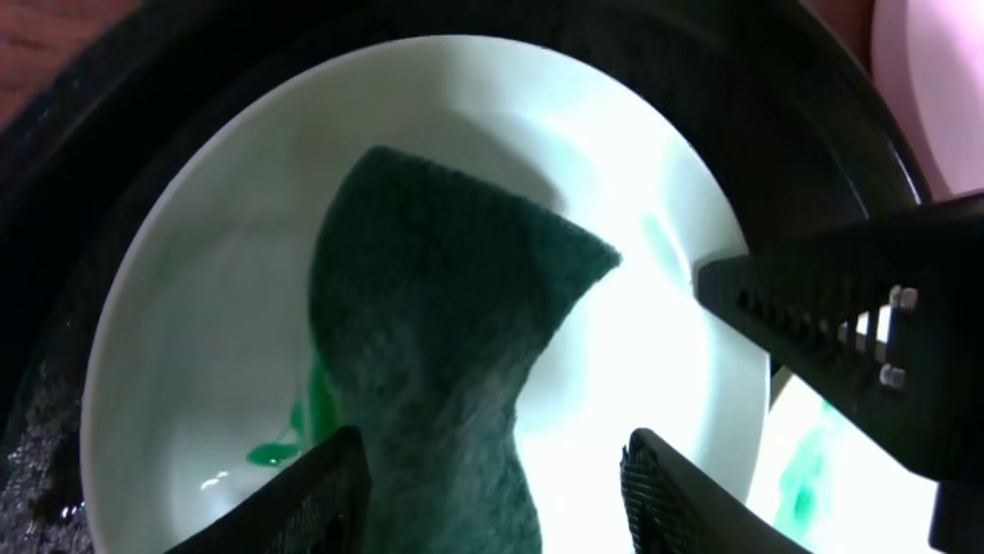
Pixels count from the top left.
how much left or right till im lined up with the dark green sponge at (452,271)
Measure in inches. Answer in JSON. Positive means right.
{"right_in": -0.5}
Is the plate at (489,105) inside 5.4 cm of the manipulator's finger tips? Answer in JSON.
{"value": false}
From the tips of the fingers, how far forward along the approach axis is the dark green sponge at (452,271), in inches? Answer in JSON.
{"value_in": 2.5}
